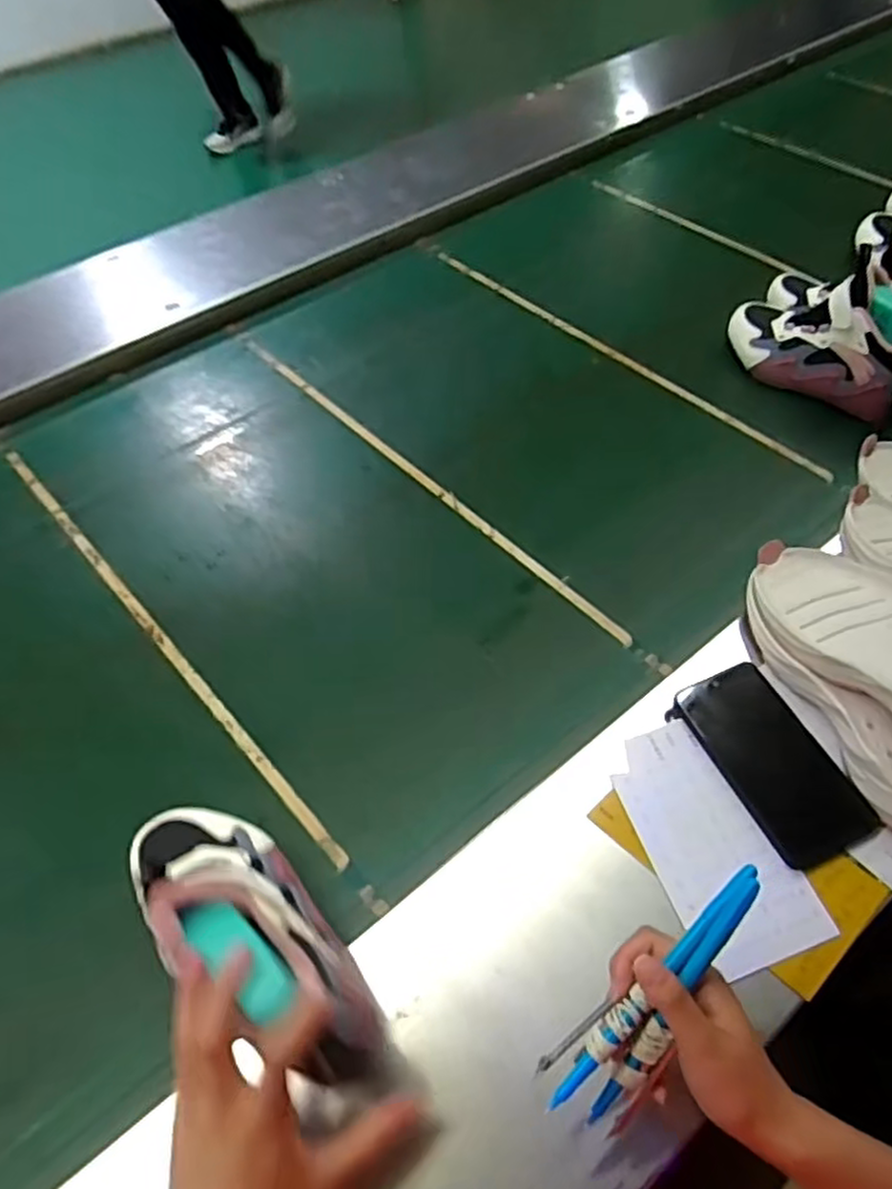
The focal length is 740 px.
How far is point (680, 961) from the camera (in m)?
0.391
